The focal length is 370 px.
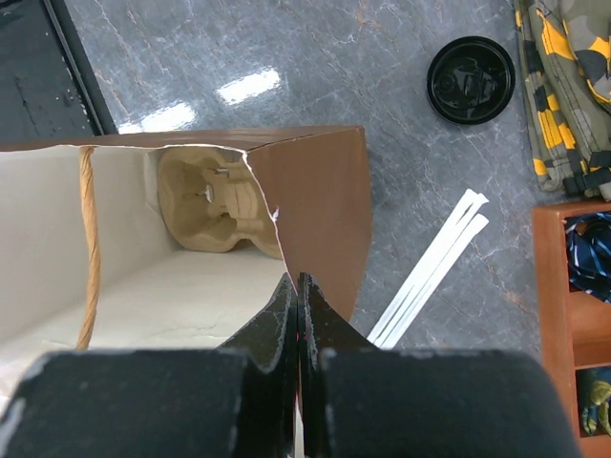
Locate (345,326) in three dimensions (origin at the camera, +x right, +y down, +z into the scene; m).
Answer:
(0.010, 0.024, 0.091)

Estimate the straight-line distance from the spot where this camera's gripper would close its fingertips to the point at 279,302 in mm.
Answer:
40

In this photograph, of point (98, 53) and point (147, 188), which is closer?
point (147, 188)

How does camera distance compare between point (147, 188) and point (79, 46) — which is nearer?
point (147, 188)

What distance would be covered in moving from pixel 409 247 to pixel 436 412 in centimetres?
41.8

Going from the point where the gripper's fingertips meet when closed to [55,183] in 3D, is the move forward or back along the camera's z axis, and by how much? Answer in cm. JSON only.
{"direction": "forward", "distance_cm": 12.4}

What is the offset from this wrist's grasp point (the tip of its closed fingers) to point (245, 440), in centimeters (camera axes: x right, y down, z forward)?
(-0.4, 0.1, -11.0)

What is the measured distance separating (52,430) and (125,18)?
0.485 meters

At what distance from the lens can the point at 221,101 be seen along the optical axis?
16.38 inches

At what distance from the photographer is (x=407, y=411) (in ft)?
0.101

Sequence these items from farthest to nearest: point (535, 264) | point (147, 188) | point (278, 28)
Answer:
point (535, 264) → point (278, 28) → point (147, 188)

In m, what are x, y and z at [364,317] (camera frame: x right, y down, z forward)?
(0.072, 0.104, 0.446)

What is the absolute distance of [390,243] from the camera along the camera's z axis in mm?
433

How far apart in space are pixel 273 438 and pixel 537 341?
0.491 m

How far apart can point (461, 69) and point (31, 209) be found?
1.371 feet

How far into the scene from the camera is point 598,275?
14.85 inches

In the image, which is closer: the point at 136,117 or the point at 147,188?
the point at 147,188

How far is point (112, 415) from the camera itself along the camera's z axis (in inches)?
1.20

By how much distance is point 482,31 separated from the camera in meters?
0.399

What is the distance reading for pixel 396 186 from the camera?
16.69 inches

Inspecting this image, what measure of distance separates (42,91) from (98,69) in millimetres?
70

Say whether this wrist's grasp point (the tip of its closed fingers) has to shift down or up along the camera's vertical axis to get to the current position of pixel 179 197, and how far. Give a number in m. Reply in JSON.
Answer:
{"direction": "up", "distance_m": 0.054}

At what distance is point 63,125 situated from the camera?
42.2 centimetres

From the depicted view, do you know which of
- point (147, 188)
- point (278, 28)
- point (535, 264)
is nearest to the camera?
point (147, 188)

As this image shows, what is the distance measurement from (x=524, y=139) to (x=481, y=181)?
0.213 feet

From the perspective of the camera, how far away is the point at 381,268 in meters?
0.437

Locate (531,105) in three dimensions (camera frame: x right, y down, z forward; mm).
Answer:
(243, -133, 395)
